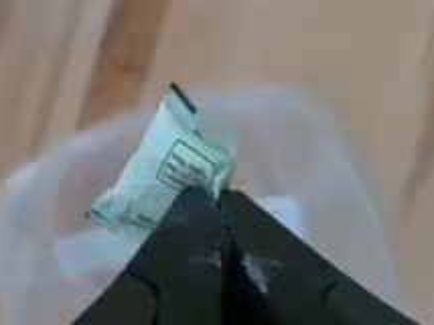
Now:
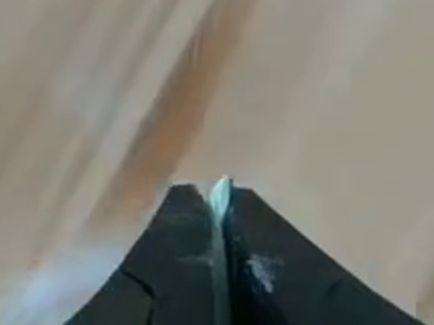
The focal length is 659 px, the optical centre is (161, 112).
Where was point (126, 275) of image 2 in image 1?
on the gripper
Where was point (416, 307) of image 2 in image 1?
[419, 146]
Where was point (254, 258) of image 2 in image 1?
on the gripper
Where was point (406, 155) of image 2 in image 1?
out of view
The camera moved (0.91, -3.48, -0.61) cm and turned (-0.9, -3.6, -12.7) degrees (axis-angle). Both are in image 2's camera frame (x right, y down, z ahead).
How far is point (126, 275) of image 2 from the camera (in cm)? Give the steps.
Match in image 1: it moves with the camera, so can't triangulate
Depth ≈ 7.5 cm
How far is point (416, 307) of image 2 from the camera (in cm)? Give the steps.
Match in image 1: (419, 146)
Lens distortion: small
Without the rotation = (419, 146) rotated by (0.9, 3.6, 12.7) degrees = (454, 198)
Parallax in y = 198 − 307 = -109 px
Pixels from centre = 198 − 112 = 86 px
Depth = (focal length × move down − pixels from centre × move ahead) ÷ parallax = (659 × (-3.48) − 86 × (-0.61)) ÷ (-109) = (-2293.32 − (-52.46)) ÷ (-109) = -2240.86 ÷ (-109) = 20.6 cm
